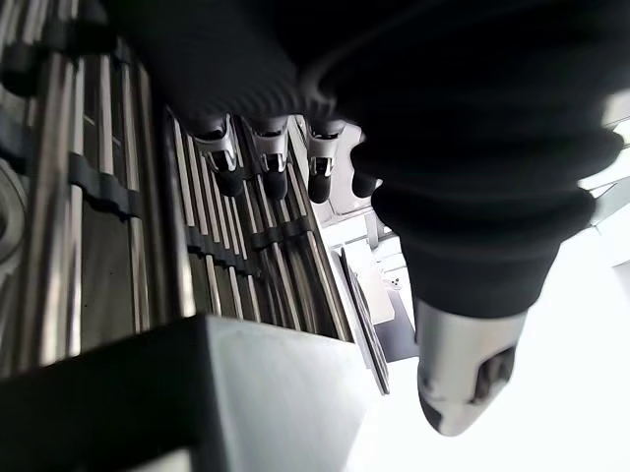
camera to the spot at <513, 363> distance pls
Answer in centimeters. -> Roughly 7.8 cm.
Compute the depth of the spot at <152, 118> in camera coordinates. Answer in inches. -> Roughly 4.0 in.
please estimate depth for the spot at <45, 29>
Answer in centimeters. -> Roughly 13.0 cm.
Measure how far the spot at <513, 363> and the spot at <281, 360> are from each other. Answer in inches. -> Roughly 2.3 in.
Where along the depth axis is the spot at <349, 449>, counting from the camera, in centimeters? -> Roughly 9.1 cm.
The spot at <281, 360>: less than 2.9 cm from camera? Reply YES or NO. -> NO.
